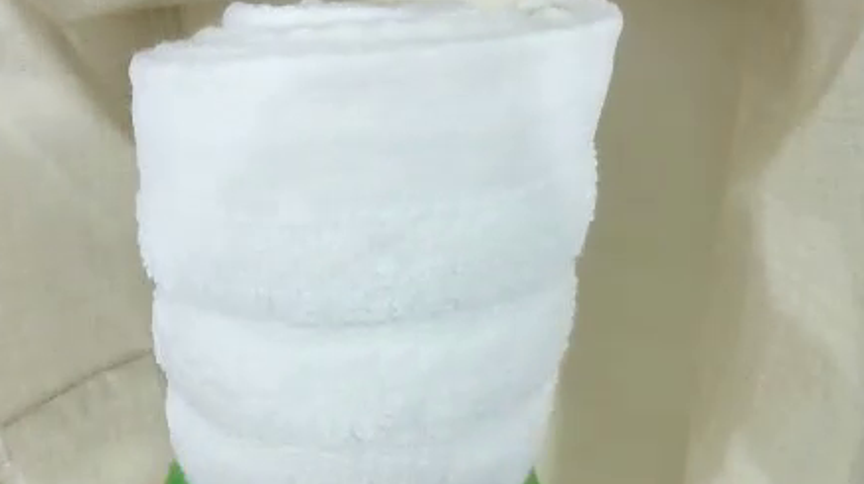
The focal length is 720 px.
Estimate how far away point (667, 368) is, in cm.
23.5
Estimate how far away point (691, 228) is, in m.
0.216
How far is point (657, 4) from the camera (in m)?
0.193
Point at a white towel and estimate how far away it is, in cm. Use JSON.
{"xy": [370, 174], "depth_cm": 7.8}
